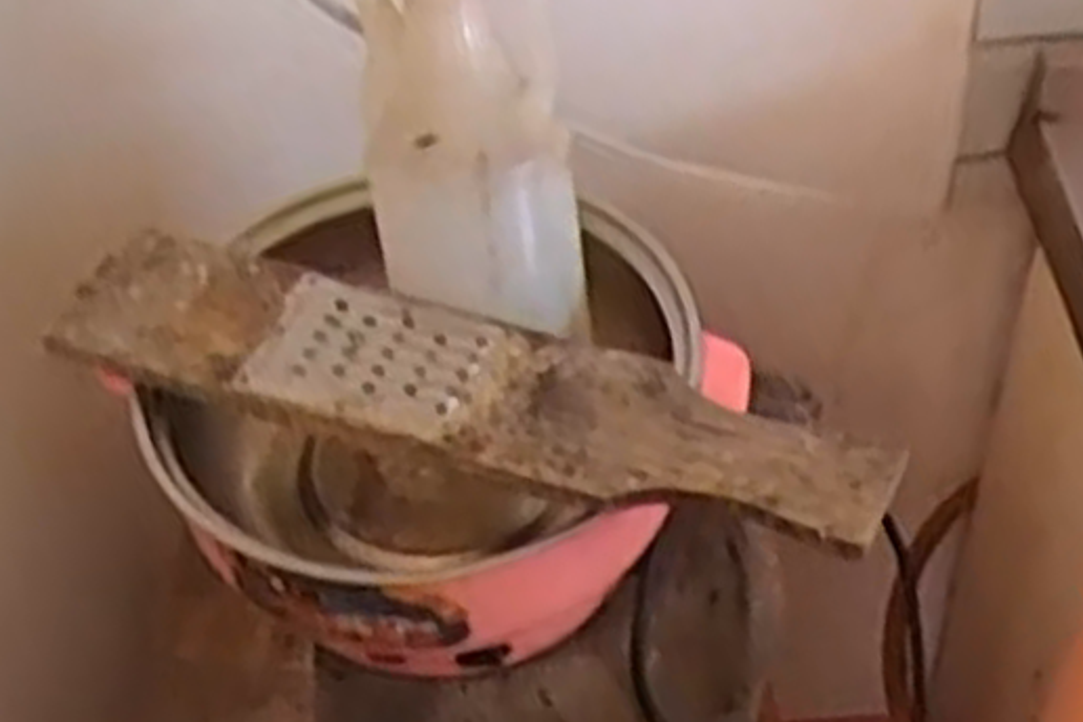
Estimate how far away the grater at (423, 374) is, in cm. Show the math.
Edge pixels: (77, 292), (888, 503)
Physical size ≈ 33.8 cm
Apparent size = √((888 - 77)² + (503 - 292)²) = 838 px
Focal length ≈ 1610 px
Depth = focal length × physical size / apparent size = 1610 × 33.8 / 838 = 64.9 cm
